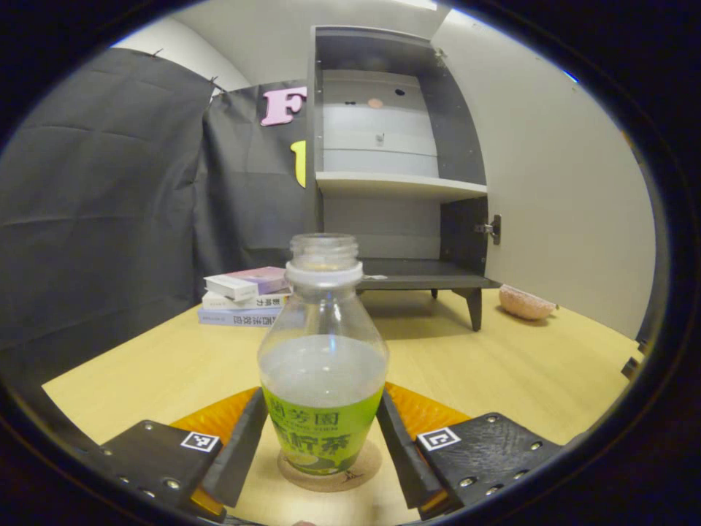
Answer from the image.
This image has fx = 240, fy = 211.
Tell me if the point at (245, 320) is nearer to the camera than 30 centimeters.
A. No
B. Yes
A.
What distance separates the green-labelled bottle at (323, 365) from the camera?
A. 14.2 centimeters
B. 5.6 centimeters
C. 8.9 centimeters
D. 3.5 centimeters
C.
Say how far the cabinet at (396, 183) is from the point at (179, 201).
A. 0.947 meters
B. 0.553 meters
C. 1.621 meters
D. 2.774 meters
A.
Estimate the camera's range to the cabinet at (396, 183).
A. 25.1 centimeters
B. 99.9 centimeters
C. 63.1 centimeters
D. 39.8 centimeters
D.
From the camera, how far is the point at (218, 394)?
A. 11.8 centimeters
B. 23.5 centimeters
B.
